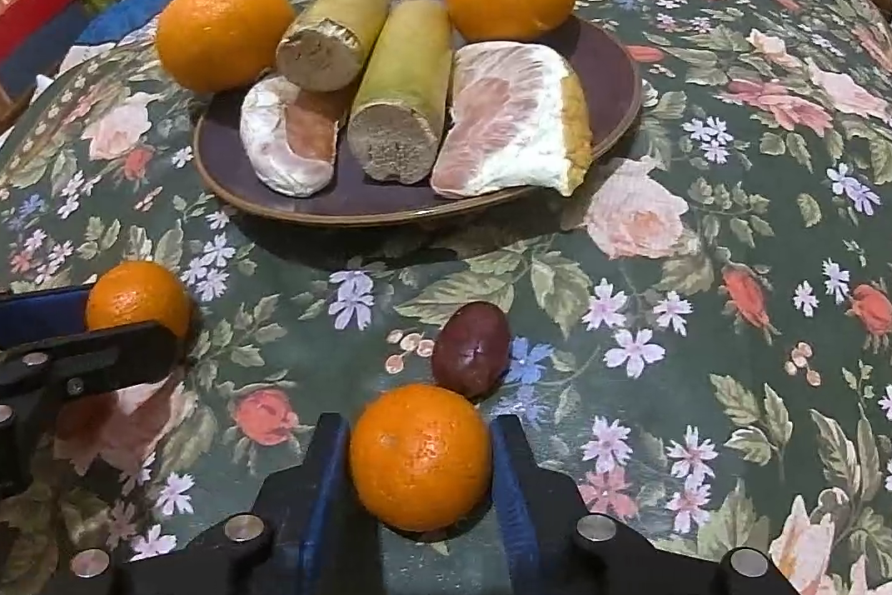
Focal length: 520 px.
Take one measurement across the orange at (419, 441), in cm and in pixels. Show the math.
Actual size ≈ 3.3 cm
Edges: (419, 383), (419, 532)
Apparent size = 532 − 383 = 149 px
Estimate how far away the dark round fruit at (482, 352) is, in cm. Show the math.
Actual size ≈ 2.0 cm
Edges: (441, 331), (507, 365)
Apparent size = √((507 − 441)² + (365 − 331)²) = 74 px
Distance = focal length × actual size / apparent size = 520 × 2.0 / 74 = 14.1 cm
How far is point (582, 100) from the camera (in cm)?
15.6
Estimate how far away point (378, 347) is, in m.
0.15
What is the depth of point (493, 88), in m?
0.17
